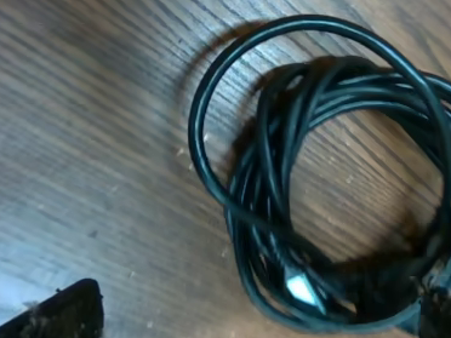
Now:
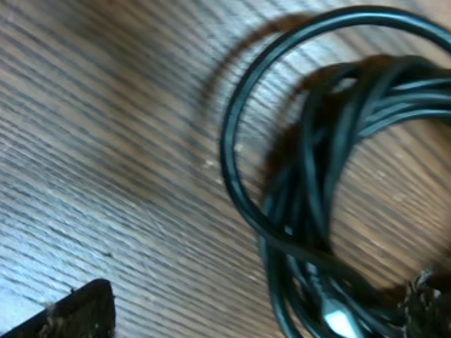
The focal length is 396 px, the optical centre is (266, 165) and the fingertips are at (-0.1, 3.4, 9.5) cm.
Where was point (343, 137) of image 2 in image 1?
[294, 126]
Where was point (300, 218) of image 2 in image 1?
[262, 197]
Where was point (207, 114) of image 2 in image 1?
[179, 108]
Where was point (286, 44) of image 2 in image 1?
[245, 47]
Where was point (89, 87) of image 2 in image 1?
[74, 86]
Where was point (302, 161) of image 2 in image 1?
[262, 148]
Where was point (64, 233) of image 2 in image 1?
[53, 216]
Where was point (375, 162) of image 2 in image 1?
[327, 149]
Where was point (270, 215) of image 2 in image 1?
[236, 195]
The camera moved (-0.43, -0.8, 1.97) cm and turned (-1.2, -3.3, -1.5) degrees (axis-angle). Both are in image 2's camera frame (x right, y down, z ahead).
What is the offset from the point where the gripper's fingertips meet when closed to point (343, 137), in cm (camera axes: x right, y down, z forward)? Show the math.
Match in image 1: (294, 126)
Lens distortion: small
With the camera's turn undone = (294, 126) rotated by (1.2, 3.3, 1.5) degrees = (318, 118)
Disparity in x = 318 − 343 = -25 px
Pixels from centre = 318 − 266 = 52 px
Depth = (focal length × move right − pixels from centre × move ahead) ÷ disparity = (396 × (-0.43) − 52 × 1.97) ÷ (-25) = (-170.28 − 102.44) ÷ (-25) = -272.72 ÷ (-25) = 10.9 cm
Right of the camera = (x − centre x) × depth ÷ focal length = (343 − 266) × 10.9 ÷ 396 = 2.1 cm
Down from the camera = (y − centre y) × depth ÷ focal length = (137 − 165) × 10.9 ÷ 396 = -0.8 cm
From the fingertips = (right, down, depth) − fingertips = (2.1, -0.8, 10.9) − (-0.1, 3.4, 9.5) = (2.2, -4.2, 1.4) cm
Between the fingers? no
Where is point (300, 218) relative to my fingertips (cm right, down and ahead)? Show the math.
Match in image 1: (262, 197)
Lens distortion: small
With the camera's turn undone = (262, 197) rotated by (1.2, 3.3, 1.5) degrees = (284, 189)
Disparity in y = 189 − 218 = -29 px
Pixels from centre = 189 − 165 = 24 px
Depth = (focal length × move down − pixels from centre × move ahead) ÷ disparity = (396 × (-0.8) − 24 × 1.97) ÷ (-29) = (-316.8 − 47.28) ÷ (-29) = -364.08 ÷ (-29) = 12.6 cm
Right of the camera = (x − centre x) × depth ÷ focal length = (300 − 266) × 12.6 ÷ 396 = 1.1 cm
Down from the camera = (y − centre y) × depth ÷ focal length = (218 − 165) × 12.6 ÷ 396 = 1.7 cm
From the fingertips = (right, down, depth) − fingertips = (1.1, 1.7, 12.6) − (-0.1, 3.4, 9.5) = (1.2, -1.7, 3.1) cm
Between the fingers? no
